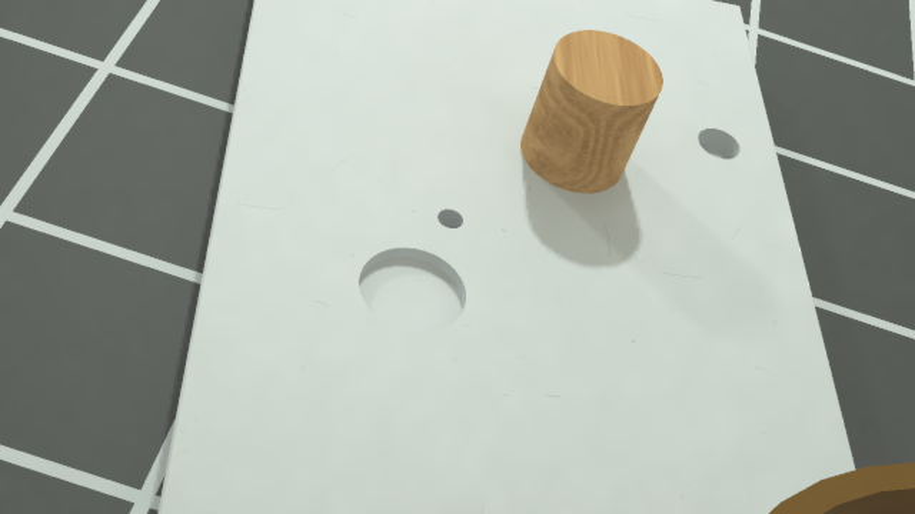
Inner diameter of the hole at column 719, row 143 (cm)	1.1
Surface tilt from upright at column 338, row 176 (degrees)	90
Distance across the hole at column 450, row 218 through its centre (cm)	0.6
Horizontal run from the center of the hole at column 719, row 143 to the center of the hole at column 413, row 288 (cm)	10.0
